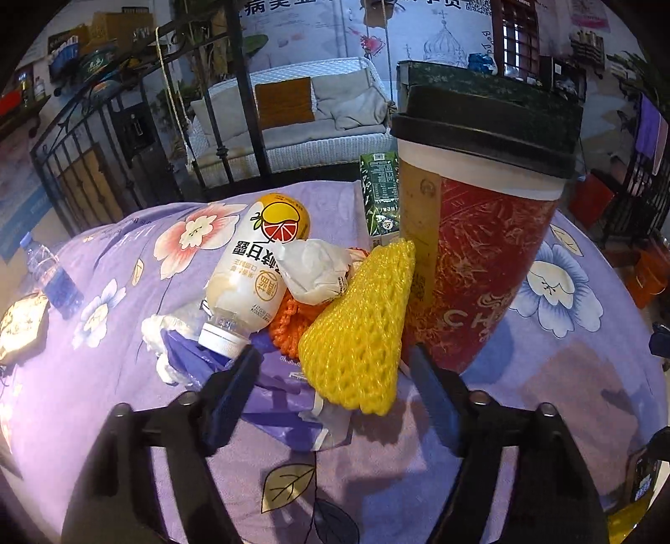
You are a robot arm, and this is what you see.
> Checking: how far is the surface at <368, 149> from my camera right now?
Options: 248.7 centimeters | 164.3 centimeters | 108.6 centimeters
108.6 centimeters
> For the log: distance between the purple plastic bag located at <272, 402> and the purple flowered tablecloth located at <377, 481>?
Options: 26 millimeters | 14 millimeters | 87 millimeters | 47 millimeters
87 millimeters
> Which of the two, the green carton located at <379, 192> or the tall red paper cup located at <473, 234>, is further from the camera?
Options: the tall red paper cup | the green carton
the green carton
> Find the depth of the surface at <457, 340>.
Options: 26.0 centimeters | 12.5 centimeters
12.5 centimeters
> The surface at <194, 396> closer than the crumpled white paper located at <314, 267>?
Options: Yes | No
Yes
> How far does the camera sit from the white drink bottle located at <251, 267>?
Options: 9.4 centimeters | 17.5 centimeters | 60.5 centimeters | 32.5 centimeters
17.5 centimeters
